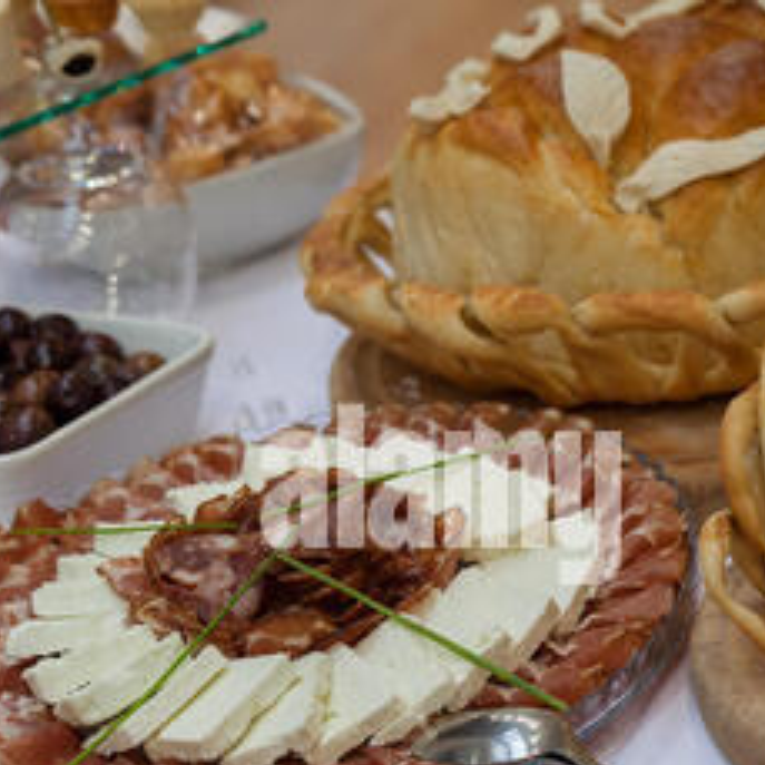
- camera range to the metal serving spoon: 3.3 feet
- front-most of the wine glass near [91, 232], the cheese platter near [312, 653]: The cheese platter
- the white ceramic dish near [278, 188] observed depth: 5.1 feet
